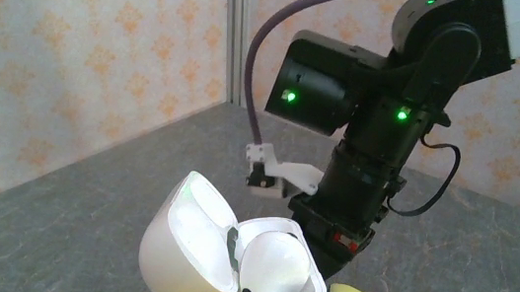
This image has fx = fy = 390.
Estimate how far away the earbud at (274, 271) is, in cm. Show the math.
Real span: about 1.4 cm
Endpoints: (239, 271), (309, 271)
Span in the image = 309 - 239 = 70 px
Depth = focal length * real span / span in the image = 390 * 1.4 / 70 = 7.8 cm
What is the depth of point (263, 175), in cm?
36.2
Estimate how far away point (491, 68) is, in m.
0.257
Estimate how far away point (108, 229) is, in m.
0.541
